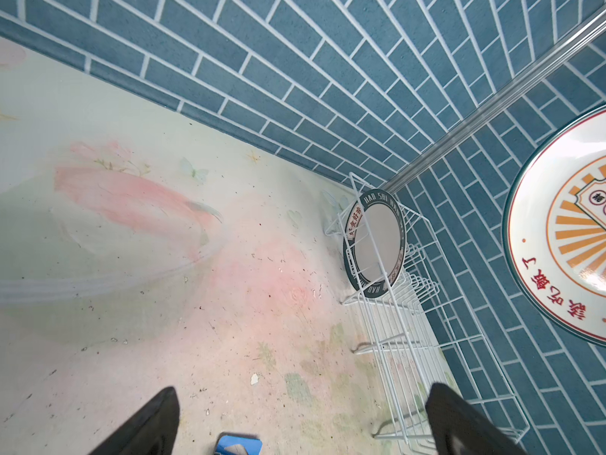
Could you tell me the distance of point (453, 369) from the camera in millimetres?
642

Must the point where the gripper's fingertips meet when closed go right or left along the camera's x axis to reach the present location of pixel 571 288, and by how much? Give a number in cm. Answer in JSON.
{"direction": "right", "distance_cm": 22.1}

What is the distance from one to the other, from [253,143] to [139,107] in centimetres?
22.4

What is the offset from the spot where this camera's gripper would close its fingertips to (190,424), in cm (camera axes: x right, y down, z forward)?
(-10.5, 11.5, 13.7)

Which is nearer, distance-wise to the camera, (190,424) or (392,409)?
(190,424)

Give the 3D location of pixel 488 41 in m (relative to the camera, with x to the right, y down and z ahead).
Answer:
(0.371, -0.344, 0.541)

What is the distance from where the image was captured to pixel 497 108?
671mm

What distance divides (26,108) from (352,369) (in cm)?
51.6

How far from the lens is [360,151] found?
0.692m

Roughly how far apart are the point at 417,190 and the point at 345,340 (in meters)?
0.548

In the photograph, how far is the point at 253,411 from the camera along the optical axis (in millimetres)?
269

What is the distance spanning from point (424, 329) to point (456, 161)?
0.443 meters

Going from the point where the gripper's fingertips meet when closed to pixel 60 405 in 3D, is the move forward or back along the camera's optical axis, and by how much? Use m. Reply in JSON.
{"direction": "forward", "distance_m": 0.094}

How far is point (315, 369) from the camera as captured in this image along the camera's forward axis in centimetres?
34.9

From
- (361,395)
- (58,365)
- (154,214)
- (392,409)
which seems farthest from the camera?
(392,409)

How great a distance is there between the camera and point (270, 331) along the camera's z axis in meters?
0.335

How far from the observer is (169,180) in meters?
0.355

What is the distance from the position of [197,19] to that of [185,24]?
18mm

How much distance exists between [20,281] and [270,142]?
459 millimetres

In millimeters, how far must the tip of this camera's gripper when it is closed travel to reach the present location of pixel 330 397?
304

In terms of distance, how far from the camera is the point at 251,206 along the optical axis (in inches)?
17.15

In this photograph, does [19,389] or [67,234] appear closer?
[19,389]

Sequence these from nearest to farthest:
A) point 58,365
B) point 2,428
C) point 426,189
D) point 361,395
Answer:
point 2,428, point 58,365, point 361,395, point 426,189

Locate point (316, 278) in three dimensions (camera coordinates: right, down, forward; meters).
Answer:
(0.023, 0.087, 0.449)

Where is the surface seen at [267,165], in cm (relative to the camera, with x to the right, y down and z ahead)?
(-7.2, -11.5, 53.1)

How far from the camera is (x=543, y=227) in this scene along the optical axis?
21.3 centimetres
